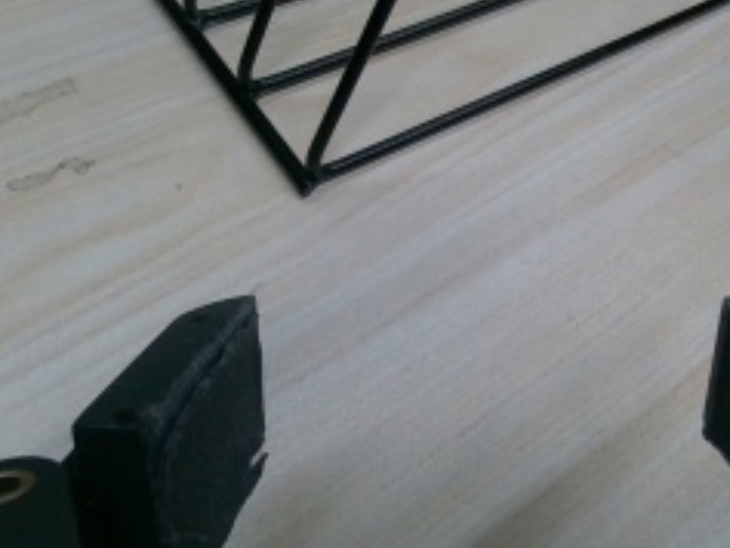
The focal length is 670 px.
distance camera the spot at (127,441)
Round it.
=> Roughly 0.07 metres from the viewpoint.
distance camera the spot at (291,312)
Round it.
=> Roughly 0.14 metres from the viewpoint.
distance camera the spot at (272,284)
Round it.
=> Roughly 0.15 metres from the viewpoint.
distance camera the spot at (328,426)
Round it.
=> Roughly 0.13 metres from the viewpoint.
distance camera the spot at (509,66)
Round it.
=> Roughly 0.19 metres from the viewpoint.
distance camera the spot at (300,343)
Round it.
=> Roughly 0.14 metres from the viewpoint.
